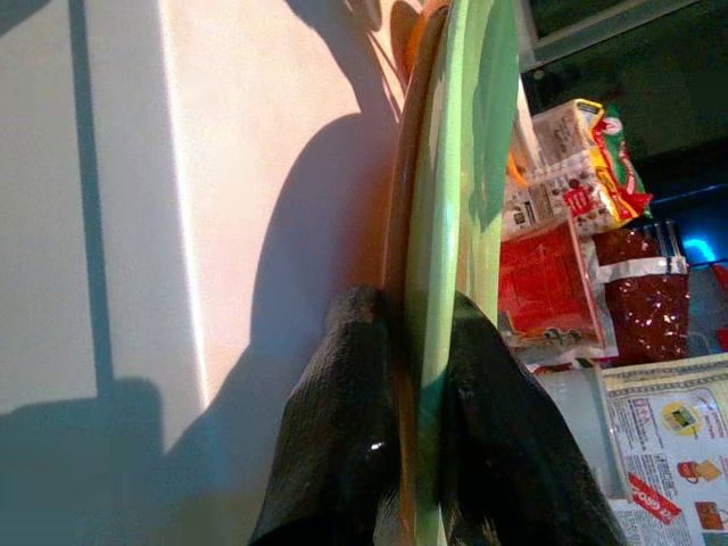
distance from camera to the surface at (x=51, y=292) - 6.2 inches
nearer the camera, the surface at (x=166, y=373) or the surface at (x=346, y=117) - The surface at (x=166, y=373)
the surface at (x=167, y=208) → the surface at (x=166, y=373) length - 1.7 inches
